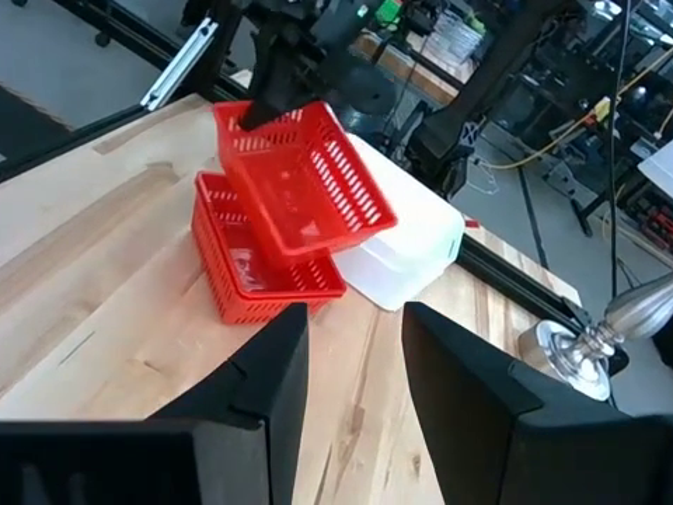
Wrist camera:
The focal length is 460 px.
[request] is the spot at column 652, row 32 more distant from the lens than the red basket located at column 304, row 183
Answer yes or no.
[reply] yes
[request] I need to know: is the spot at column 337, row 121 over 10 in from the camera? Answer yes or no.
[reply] yes
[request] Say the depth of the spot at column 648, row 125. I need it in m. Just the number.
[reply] 3.552
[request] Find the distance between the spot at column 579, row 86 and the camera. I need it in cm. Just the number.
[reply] 346.4
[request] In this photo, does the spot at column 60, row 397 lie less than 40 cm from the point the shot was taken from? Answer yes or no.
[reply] yes
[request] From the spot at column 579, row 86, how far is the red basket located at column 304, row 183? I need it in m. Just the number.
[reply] 3.737
